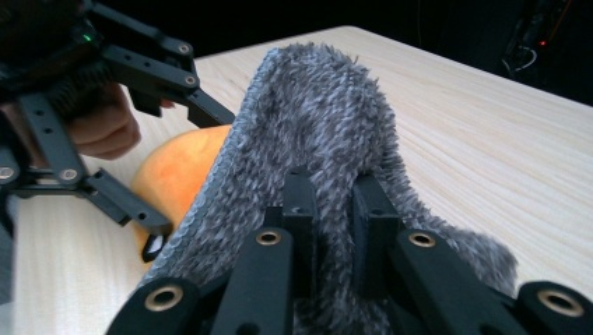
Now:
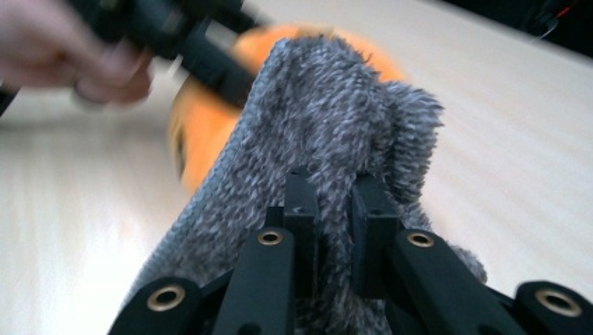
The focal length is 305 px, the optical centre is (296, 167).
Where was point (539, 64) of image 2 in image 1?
[508, 99]
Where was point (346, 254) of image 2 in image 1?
moved
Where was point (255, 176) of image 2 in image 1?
moved
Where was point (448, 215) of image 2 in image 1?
hidden
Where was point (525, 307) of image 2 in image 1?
on the gripper
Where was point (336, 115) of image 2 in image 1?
moved
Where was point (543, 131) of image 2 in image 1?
[511, 160]
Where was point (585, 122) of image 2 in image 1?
[549, 150]
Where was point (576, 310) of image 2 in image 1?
on the gripper
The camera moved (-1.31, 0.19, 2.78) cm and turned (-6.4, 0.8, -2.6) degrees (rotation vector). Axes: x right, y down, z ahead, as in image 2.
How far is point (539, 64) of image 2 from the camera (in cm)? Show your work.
Same point in image 1: (508, 99)
Lens distortion: small
With the camera's turn undone = (508, 99) rotated by (6.4, -0.8, 2.6) degrees = (512, 73)
Parallax in x = 512 - 539 = -27 px
Pixels from centre = 512 - 296 = 216 px
Depth = (focal length · move right - pixels from centre · move ahead) / parallax = (305 · (-1.31) - 216 · 2.78) / (-27) = (-399.55 - 600.48) / (-27) = -1000.03 / (-27) = 37.0 cm
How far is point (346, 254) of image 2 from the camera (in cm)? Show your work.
Same point in image 1: it moved, so can't triangulate
Depth ≈ 8.1 cm
